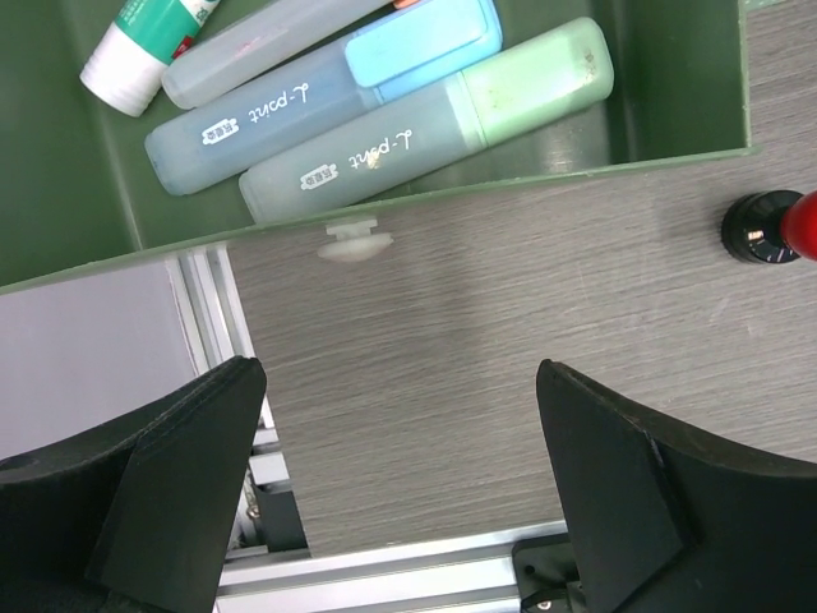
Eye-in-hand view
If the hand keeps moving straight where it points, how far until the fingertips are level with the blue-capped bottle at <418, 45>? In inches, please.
2.7 in
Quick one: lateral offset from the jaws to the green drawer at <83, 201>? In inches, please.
left: 4.0 in
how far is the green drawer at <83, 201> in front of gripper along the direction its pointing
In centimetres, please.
5.0 cm
